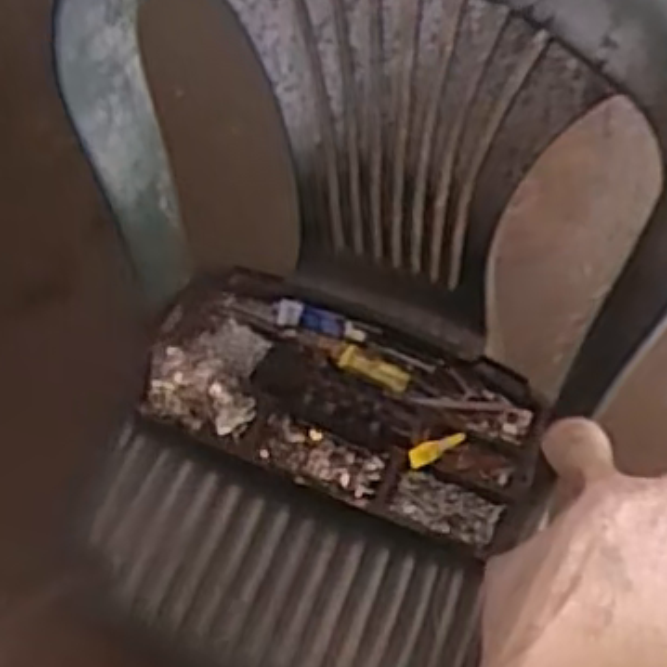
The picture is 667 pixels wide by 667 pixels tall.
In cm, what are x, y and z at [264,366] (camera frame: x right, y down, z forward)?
(-6.3, 3.1, 99.0)

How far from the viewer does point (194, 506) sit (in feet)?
3.481

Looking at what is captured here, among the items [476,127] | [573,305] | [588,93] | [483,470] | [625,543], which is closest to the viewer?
[625,543]

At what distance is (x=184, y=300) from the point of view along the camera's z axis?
3.386ft

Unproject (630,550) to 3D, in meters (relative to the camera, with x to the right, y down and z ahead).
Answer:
(0.168, 0.123, 0.596)

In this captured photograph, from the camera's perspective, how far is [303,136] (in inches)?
33.66

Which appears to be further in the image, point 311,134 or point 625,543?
point 311,134

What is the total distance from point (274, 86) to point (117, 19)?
0.393ft

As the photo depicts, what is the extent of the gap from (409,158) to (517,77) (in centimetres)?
14.0

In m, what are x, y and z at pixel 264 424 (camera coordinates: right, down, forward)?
(-0.063, 0.084, 0.982)

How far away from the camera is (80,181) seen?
4.874 feet

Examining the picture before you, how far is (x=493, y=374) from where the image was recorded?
98.6 cm

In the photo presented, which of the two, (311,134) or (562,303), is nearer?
(311,134)

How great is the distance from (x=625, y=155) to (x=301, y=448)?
0.727 meters

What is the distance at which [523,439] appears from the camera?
0.972 m

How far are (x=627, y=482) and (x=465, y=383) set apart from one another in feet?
1.255

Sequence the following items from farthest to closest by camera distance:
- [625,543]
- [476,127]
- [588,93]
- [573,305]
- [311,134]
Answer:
[573,305], [311,134], [476,127], [588,93], [625,543]

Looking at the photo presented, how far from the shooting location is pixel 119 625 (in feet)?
3.287

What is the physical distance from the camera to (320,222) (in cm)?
100.7

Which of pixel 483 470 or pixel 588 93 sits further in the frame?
pixel 483 470

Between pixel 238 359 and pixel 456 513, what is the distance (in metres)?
0.245

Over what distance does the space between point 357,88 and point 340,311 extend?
0.298 metres

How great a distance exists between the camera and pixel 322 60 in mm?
750
